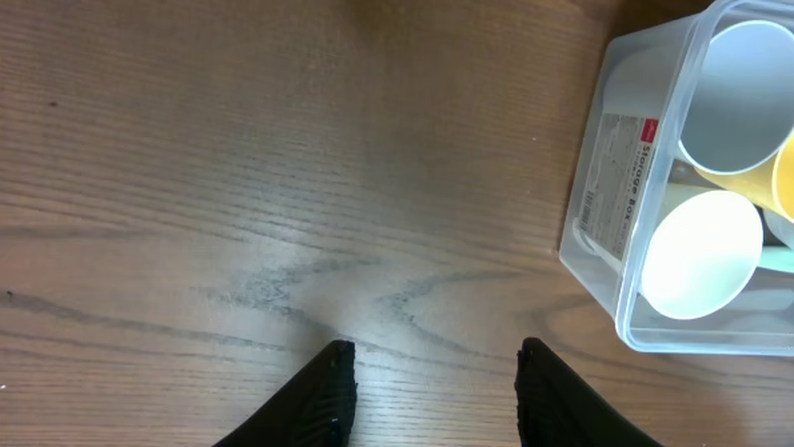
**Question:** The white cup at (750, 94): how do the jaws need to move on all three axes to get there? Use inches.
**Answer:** Right: 7.2 in, then up: 0.9 in, then forward: 6.9 in.

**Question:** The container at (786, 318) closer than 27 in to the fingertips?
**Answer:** Yep.

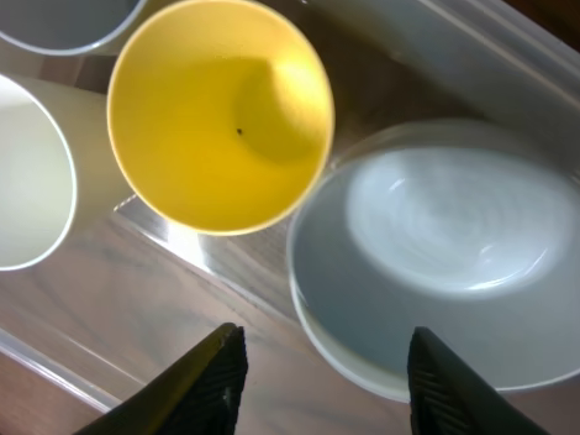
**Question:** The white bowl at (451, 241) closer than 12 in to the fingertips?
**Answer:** Yep.

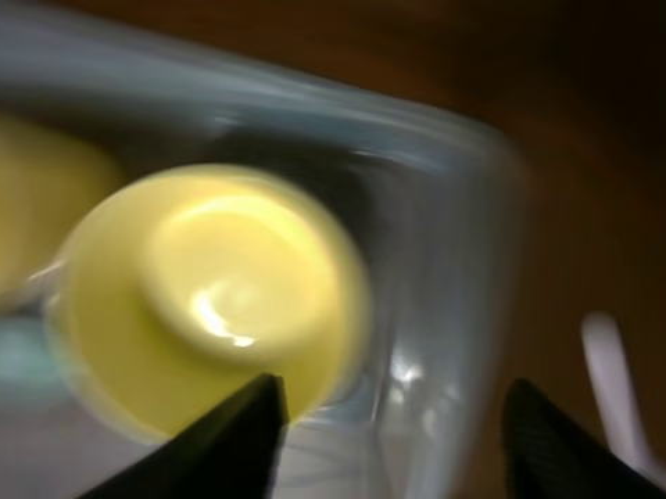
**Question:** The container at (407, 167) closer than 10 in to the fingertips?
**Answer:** Yep.

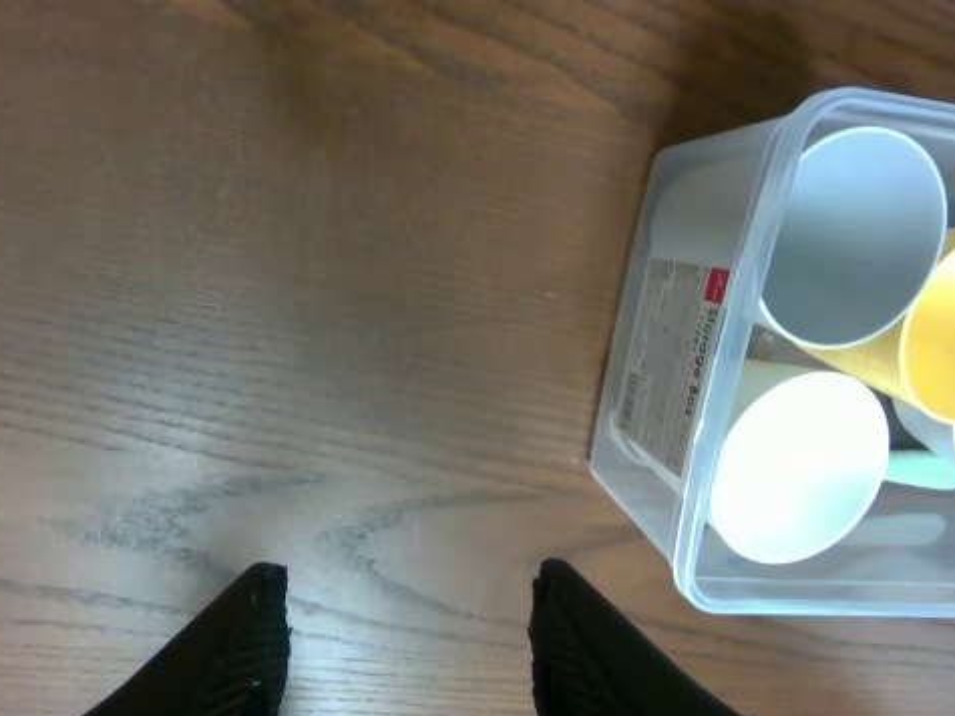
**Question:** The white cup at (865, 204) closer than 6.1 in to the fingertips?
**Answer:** Nope.

